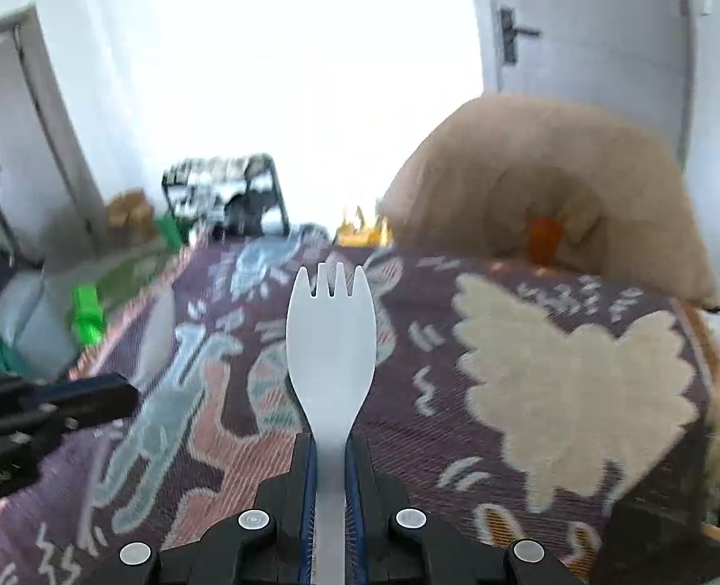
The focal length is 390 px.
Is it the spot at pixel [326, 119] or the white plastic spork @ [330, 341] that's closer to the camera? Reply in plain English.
The white plastic spork @ [330, 341] is in front.
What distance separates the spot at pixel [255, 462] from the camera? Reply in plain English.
It's 260 mm away.
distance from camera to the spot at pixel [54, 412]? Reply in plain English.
The camera is 116 mm from the spot at pixel [54, 412].
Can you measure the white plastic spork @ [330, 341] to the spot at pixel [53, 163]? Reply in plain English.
I'd say 2919 mm.
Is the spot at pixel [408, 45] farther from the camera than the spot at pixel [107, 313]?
no
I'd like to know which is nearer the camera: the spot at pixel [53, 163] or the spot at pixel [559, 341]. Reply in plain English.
Going with the spot at pixel [559, 341].
